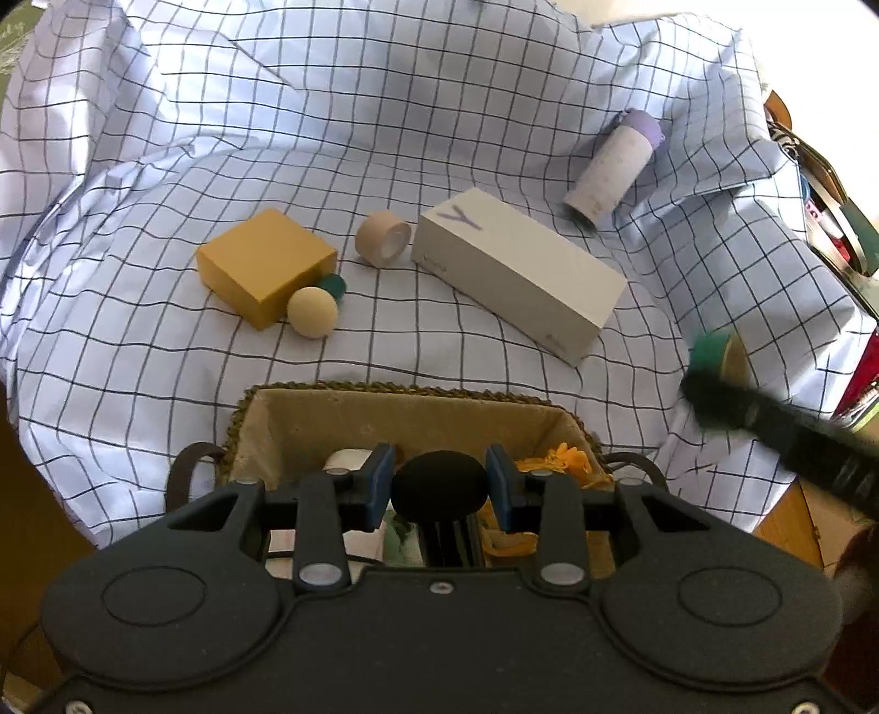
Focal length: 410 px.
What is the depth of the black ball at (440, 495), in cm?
13.7
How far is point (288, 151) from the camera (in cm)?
44.7
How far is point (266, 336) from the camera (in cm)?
28.3
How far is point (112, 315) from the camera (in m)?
0.251
